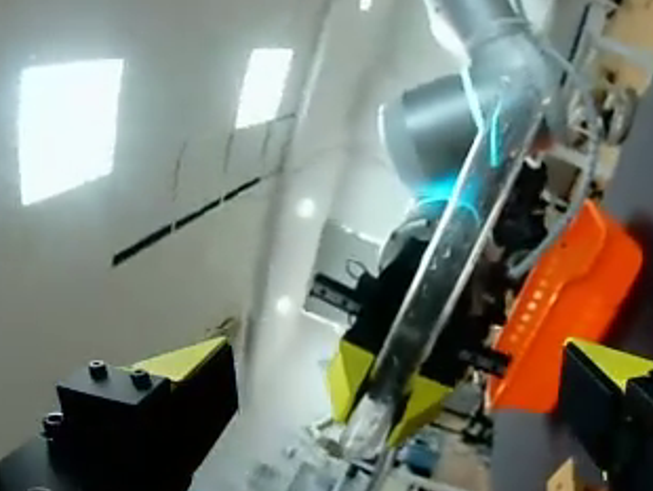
Prompt: Out of the point at (224, 43) and the point at (108, 47), which is closer in?
A: the point at (108, 47) B: the point at (224, 43)
Response: A

Prompt: Which one is farther, camera-wise: the point at (616, 192) or the point at (218, 190)?
A: the point at (218, 190) B: the point at (616, 192)
Response: A

Prompt: How much further from the camera does the point at (287, 83) appear to be than the point at (186, 64)?
A: 0.36 m B: 0.69 m C: 1.30 m
Response: C

Prompt: If I drew a straight line from the point at (287, 83) to the point at (108, 47), how long would it be?
A: 2.06 m B: 1.43 m
Response: A

Prompt: From where this photo was taken, how far away is the point at (464, 473)?
A: 3.37 m B: 1.70 m
Response: A

Prompt: What is the distance between the point at (218, 190) and the point at (464, 473), measured point to point?
A: 1.59 m B: 0.43 m C: 0.83 m D: 3.07 m
Response: D

